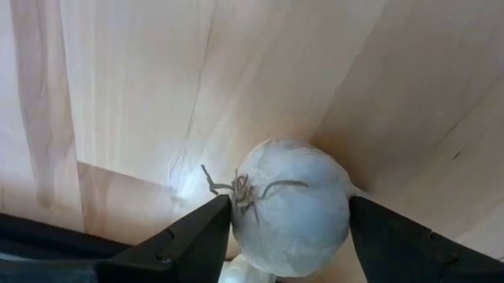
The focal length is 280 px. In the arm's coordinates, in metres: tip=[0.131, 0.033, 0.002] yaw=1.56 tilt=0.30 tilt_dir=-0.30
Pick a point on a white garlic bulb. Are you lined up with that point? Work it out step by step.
White garlic bulb: at (291, 208)
Going straight down, the gripper lands at: (293, 205)
Gap right in the picture ≈ -0.001 m
Gap up in the picture ≈ 0.013 m
Picture right, in the arm's axes = (cos(yaw), sin(yaw)) = (cos(1.56), sin(1.56)) = (0.011, 1.000)
Picture up, in the arm's axes = (-sin(yaw), cos(yaw)) = (-1.000, 0.011)
Move = gap right × picture right + gap up × picture up = -0.001 × (0.011, 1.000) + 0.013 × (-1.000, 0.011) = (-0.013, -0.001) m
New position = tip + move = (0.131, 0.033) + (-0.013, -0.001) = (0.118, 0.032) m
Distance to move = √((-0.013)² + (-0.001)²) = 0.013 m
Lined up (within 0.02 m)? 0.013 < 0.02, so yes
